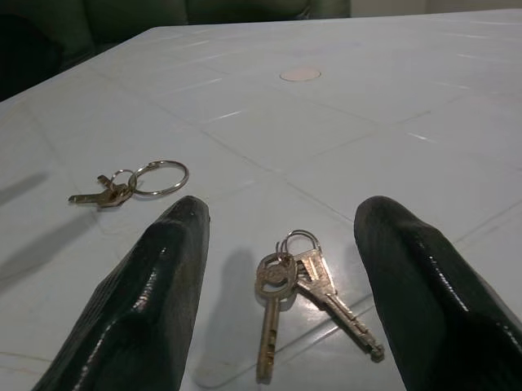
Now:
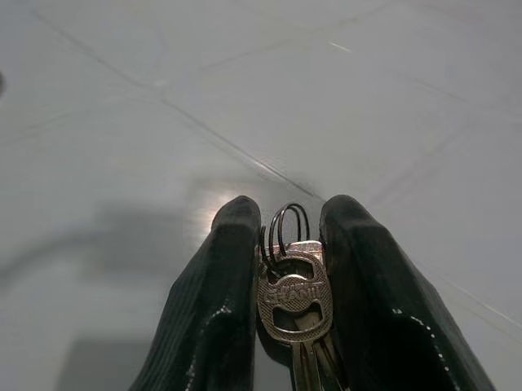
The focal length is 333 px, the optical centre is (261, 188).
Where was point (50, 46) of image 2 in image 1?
[215, 153]
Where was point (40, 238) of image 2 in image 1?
[222, 263]
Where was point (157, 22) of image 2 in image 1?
[280, 133]
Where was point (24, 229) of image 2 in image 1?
[214, 257]
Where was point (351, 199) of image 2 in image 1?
on the gripper
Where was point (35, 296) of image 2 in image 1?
[223, 293]
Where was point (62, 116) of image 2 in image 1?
[227, 196]
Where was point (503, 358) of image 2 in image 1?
out of view
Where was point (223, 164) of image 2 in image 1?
[329, 224]
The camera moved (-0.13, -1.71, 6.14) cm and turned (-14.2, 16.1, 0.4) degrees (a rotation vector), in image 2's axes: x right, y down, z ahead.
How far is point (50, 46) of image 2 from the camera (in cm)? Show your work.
Match in image 1: (215, 153)
Lens distortion: small
Corrected for the turn = (215, 153) rotated by (14.2, -16.1, -0.4) degrees = (105, 58)
Parallax in x = 105 - 50 = 55 px
Pixels from centre = 105 - 261 = -156 px
Depth = (focal length * move right - pixels from centre * move ahead) / parallax = (333 * (-0.13) - (-156) * 6.14) / 55 = (-43.29 - (-957.84)) / 55 = 914.55 / 55 = 16.6 cm
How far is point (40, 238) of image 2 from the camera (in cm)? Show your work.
Match in image 1: (222, 263)
Lens distortion: small
Corrected for the turn = (222, 263) rotated by (14.2, -16.1, -0.4) degrees = (123, 182)
Parallax in x = 123 - 40 = 83 px
Pixels from centre = 123 - 261 = -138 px
Depth = (focal length * move right - pixels from centre * move ahead) / parallax = (333 * (-0.13) - (-138) * 6.14) / 83 = (-43.29 - (-847.32)) / 83 = 804.03 / 83 = 9.7 cm
